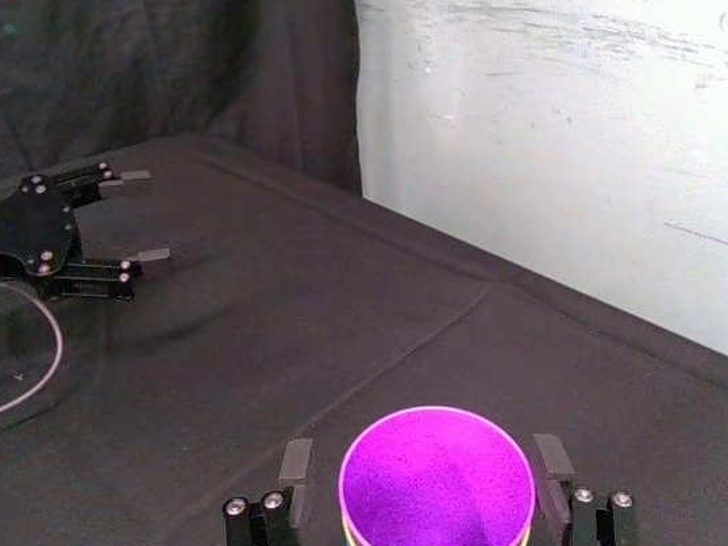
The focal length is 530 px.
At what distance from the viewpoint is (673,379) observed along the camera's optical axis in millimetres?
339

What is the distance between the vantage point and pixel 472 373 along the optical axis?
35.7 centimetres

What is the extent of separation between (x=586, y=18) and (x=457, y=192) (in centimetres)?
32.1

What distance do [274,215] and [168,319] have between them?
0.184 metres

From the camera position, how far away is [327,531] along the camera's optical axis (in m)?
0.267

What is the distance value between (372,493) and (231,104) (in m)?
0.750

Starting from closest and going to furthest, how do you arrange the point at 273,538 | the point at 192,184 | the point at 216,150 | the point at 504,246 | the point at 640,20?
the point at 273,538
the point at 640,20
the point at 192,184
the point at 216,150
the point at 504,246

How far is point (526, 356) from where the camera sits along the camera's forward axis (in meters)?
0.368

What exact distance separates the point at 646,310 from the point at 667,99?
0.264 metres

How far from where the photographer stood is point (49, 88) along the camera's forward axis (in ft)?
2.251

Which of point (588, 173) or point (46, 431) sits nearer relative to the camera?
point (46, 431)

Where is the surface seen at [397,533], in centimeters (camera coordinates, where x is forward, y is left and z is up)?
(20.5, -1.3, -10.2)

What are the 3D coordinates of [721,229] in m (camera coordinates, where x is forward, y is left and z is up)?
(0.561, -0.391, 0.048)

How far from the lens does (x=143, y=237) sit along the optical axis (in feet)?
1.792

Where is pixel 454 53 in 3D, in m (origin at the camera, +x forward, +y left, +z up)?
(0.752, -0.128, 0.309)

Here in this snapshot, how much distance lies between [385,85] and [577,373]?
662 millimetres

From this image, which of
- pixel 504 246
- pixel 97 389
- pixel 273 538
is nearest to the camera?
pixel 273 538

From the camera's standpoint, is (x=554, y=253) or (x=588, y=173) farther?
(x=554, y=253)

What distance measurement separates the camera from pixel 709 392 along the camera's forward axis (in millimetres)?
327

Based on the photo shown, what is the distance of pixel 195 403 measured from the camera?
1.145ft

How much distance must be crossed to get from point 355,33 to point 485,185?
286 mm

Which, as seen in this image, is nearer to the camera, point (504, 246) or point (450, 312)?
point (450, 312)

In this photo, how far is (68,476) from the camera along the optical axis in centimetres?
30.6
